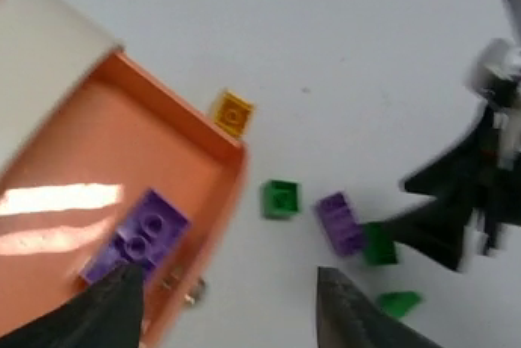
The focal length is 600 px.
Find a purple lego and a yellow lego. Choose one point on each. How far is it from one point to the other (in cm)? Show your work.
Purple lego: pixel (345, 233), depth ≈ 60.5 cm
Yellow lego: pixel (231, 109), depth ≈ 55.7 cm
Gap in the image plane ≈ 16.4 cm
Depth gap = 60.5 - 55.7 = 4.8 cm
Distance = sqrt(gap in the image plane^2 + depth gap^2) = sqrt(16.4^2 + 4.8^2) = 17.1 cm
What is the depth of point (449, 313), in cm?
66.4
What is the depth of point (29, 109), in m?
0.256
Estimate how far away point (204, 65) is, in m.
0.603
